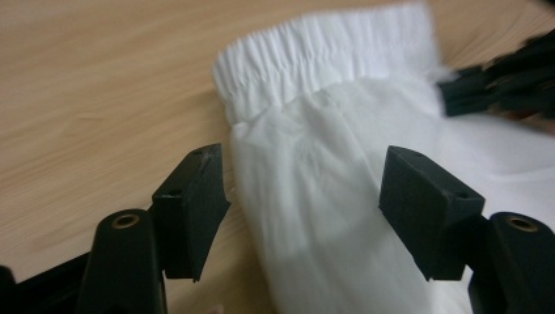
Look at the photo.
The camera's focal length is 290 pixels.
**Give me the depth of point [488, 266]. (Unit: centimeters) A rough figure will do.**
6

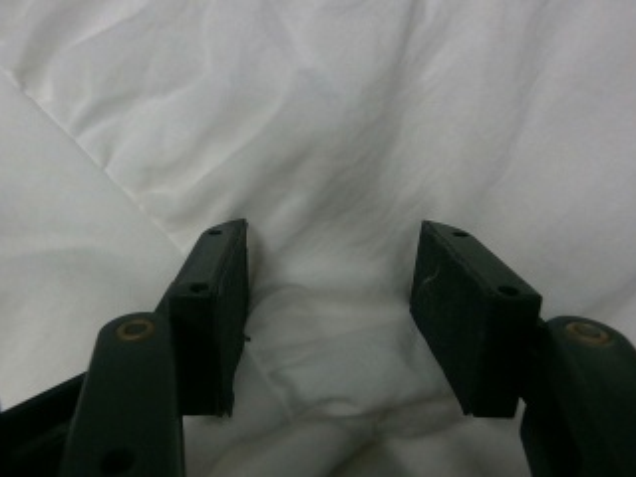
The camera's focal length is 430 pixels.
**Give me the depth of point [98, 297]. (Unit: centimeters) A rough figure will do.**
13

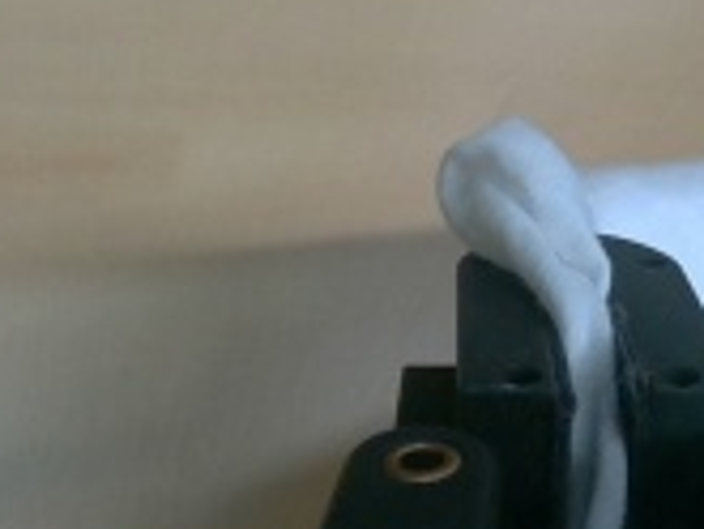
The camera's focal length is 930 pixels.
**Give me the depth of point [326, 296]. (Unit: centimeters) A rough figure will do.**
16

